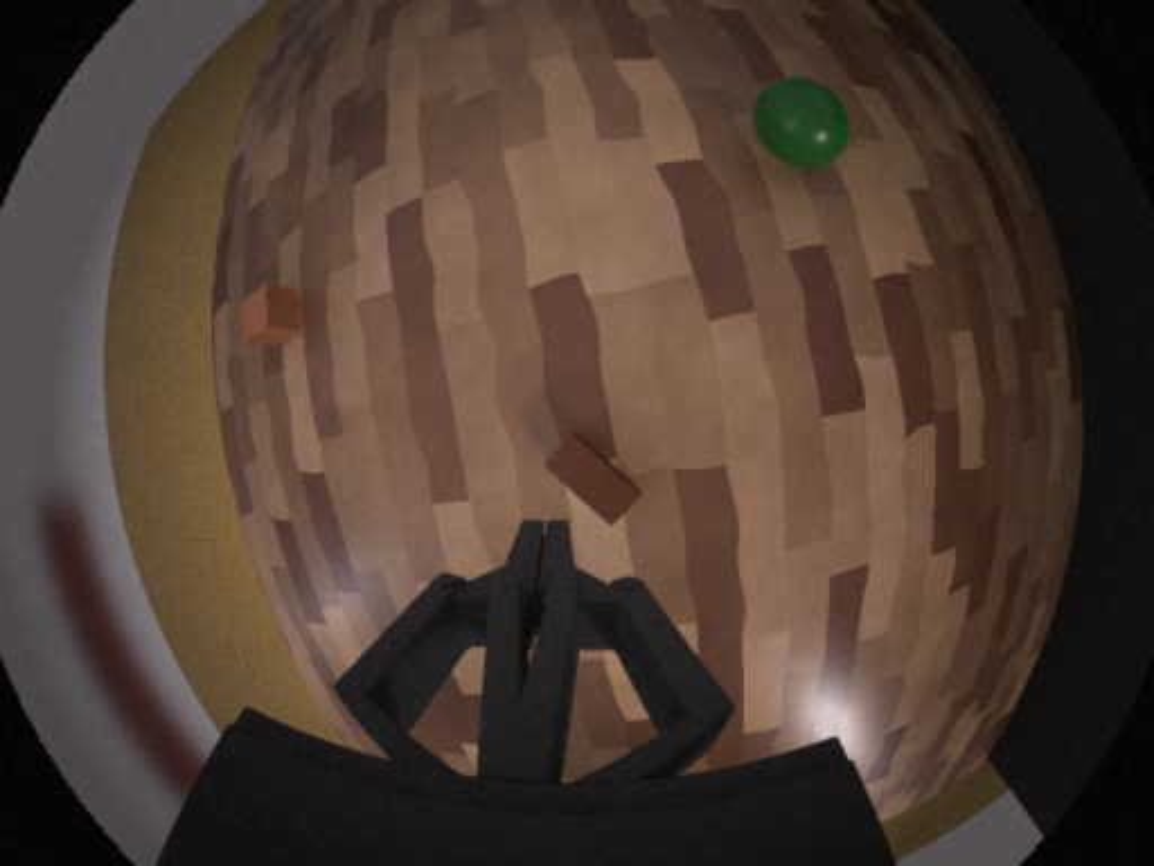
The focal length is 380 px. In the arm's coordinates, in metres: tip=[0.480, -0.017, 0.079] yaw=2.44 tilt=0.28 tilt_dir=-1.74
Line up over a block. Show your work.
Block: pixel (593, 479)
Where the gripper would land: (578, 489)
Error right in the image ≈ 0.008 m
Error up in the image ≈ 0.006 m
Image right, in the arm's axes = (cos(yaw), sin(yaw)) = (cos(2.44), sin(2.44)) = (-0.764, 0.645)
Image up, in the arm's axes = (-sin(yaw), cos(yaw)) = (-0.645, -0.764)
Move = error right · image right + error up · image up = 0.008 · (-0.764, 0.645) + 0.006 · (-0.645, -0.764) = (-0.010, 0.001) m
New position = tip + move = (0.480, -0.017) + (-0.010, 0.001) = (0.470, -0.016) m
Length of the move = √((-0.010)² + 0.001²) = 0.010 m
Already lined up (within 0.02 m)? 0.010 < 0.02, so yes
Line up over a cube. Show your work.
Cube: pixel (271, 314)
Where the gripper would land: (578, 489)
Error right in the image ≈ -0.207 m
Error up in the image ≈ 0.110 m
Image right, in the arm's axes = (cos(yaw), sin(yaw)) = (cos(2.44), sin(2.44)) = (-0.764, 0.645)
Image up, in the arm's axes = (-sin(yaw), cos(yaw)) = (-0.645, -0.764)
Move = error right · image right + error up · image up = -0.207 · (-0.764, 0.645) + 0.110 · (-0.645, -0.764) = (0.087, -0.218) m
New position = tip + move = (0.480, -0.017) + (0.087, -0.218) = (0.567, -0.235) m
Length of the move = √(0.087² + (-0.218)²) = 0.235 m
Already lined up (within 0.02 m)? 0.235 ≥ 0.02, so no
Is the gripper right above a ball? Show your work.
Ball: pixel (801, 122)
Where the gripper would land: (578, 489)
Error right in the image ≈ 0.118 m
Error up in the image ≈ 0.185 m
Image right, in the arm's axes = (cos(yaw), sin(yaw)) = (cos(2.44), sin(2.44)) = (-0.764, 0.645)
Image up, in the arm's axes = (-sin(yaw), cos(yaw)) = (-0.645, -0.764)
Move = error right · image right + error up · image up = 0.118 · (-0.764, 0.645) + 0.185 · (-0.645, -0.764) = (-0.209, -0.065) m
New position = tip + move = (0.480, -0.017) + (-0.209, -0.065) = (0.271, -0.082) m
Length of the move = √((-0.209)² + (-0.065)²) = 0.219 m
Lined up (within 0.02 m)? 0.219 ≥ 0.02, so no
